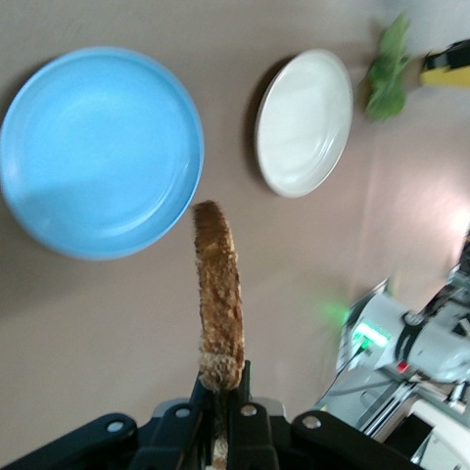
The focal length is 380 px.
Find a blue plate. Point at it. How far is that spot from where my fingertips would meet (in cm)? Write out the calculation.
Where the fingertips would meet: at (226, 382), depth ≈ 16.4 cm
Blue plate: at (100, 152), depth ≈ 37.0 cm
Forward = object depth − fingertip depth = 37.0 − 16.4 = 20.6 cm
Right of the fingertips ≈ -13.6 cm
Down from the fingertips ≈ -14.7 cm
Distance = √(forward² + right² + down²) = √(20.6² + (-13.6)² + (-14.7)²) = 28.7 cm
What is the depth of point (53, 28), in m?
0.32
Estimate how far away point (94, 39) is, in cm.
33.9
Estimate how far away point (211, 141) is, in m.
0.46
